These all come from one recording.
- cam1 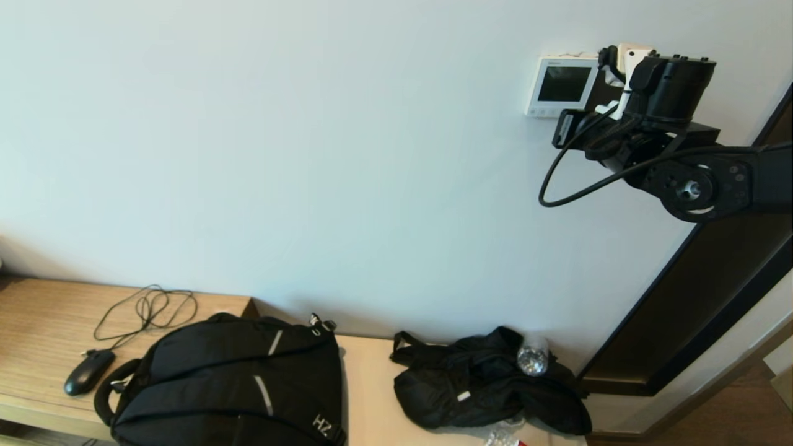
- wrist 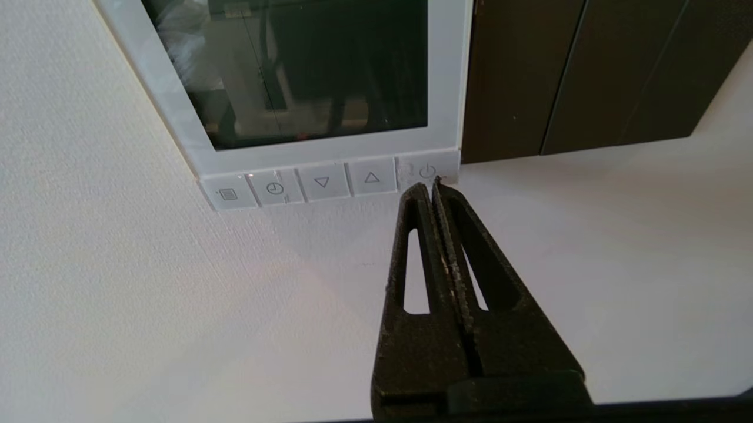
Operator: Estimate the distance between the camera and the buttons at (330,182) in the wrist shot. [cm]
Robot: Around 12.5 cm.
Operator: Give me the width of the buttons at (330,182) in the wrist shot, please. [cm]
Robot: About 1.5 cm across.
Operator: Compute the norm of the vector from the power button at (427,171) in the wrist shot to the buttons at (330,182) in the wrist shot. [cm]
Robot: ~3.2 cm
